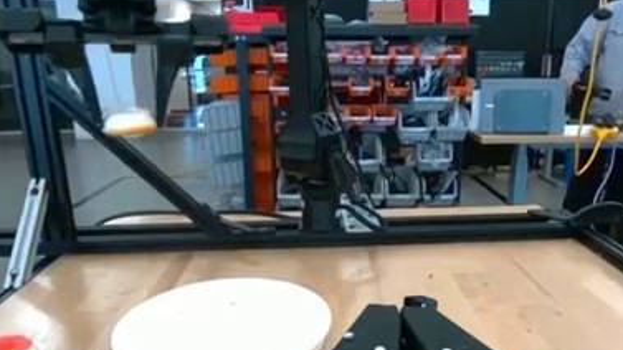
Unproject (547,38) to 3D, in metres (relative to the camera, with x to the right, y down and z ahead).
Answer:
(1.978, -1.133, 4.449)

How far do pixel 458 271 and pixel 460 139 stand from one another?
1.735 metres

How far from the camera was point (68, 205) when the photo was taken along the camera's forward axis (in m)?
0.747

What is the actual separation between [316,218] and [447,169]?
1673mm

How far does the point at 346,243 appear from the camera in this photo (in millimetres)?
743

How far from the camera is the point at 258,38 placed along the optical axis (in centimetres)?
262.5

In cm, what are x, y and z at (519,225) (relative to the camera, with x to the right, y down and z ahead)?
(30.5, 7.4, 76.0)

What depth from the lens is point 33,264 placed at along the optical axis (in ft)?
2.320

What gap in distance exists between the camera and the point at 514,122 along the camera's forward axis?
2226mm

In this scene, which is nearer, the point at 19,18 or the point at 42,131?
the point at 19,18

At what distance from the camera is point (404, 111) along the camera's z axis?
2.270 meters

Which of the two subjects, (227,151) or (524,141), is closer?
(524,141)

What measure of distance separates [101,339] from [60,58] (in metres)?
0.254

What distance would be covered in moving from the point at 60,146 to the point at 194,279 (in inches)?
10.61

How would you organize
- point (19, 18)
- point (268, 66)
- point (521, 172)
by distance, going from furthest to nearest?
point (268, 66) > point (521, 172) > point (19, 18)

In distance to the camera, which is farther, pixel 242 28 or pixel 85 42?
pixel 242 28

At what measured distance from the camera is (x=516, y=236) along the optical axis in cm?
74.2

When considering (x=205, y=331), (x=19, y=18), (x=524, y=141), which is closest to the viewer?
(x=19, y=18)

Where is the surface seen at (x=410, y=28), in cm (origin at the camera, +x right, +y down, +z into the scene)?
(42.5, -61.6, 231.0)

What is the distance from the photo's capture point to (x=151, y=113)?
1.568ft

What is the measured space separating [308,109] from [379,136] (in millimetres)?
1621

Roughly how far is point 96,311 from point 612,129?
7.722 feet

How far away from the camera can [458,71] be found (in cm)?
231.3
